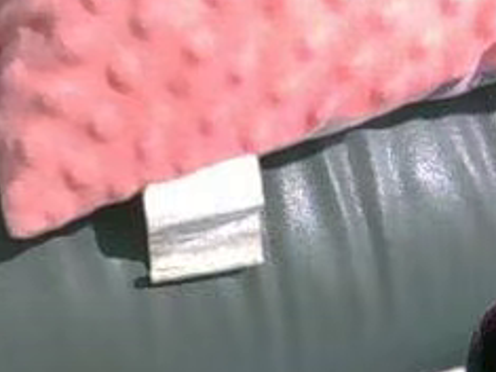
How wide should I open the fingers to get around the white tag in inches? Leave out the unit.
Answer:
1.7
